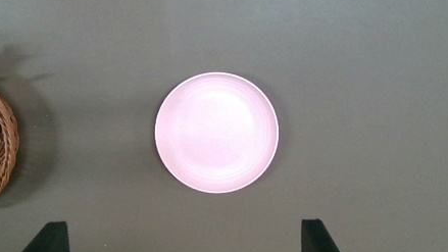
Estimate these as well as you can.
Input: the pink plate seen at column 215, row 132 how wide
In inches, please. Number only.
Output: 7.8
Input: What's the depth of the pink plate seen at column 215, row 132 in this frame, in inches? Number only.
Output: 25.4
